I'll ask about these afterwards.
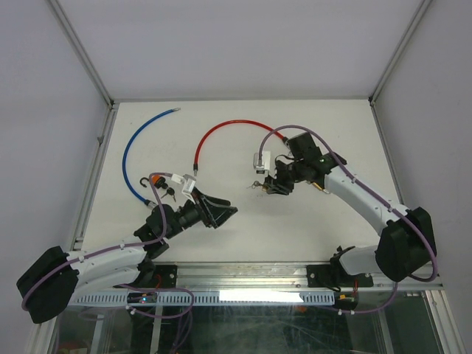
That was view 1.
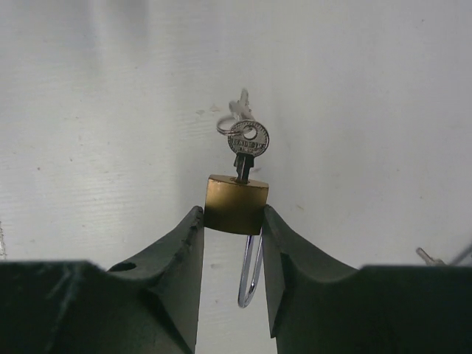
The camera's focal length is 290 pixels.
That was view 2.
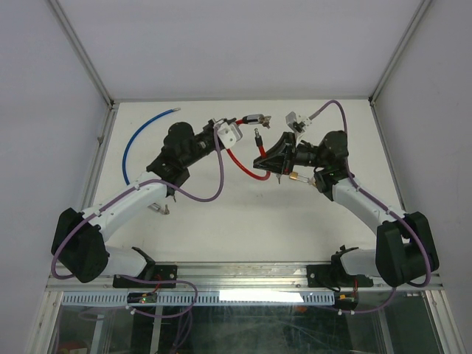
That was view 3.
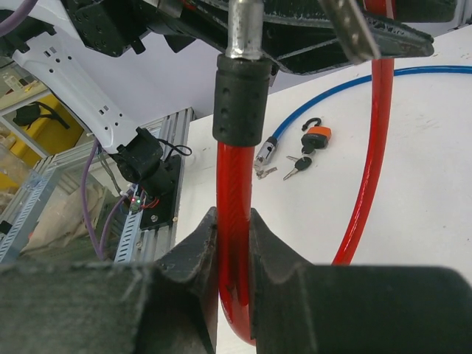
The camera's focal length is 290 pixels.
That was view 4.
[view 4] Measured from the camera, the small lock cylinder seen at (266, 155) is 0.548 m away.
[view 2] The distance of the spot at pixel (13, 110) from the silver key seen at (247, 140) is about 0.234 m.
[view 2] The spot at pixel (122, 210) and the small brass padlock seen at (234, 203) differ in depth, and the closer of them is the small brass padlock seen at (234, 203).
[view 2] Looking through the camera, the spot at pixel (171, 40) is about 0.255 m away.
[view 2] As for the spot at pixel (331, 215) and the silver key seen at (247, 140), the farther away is the spot at pixel (331, 215).
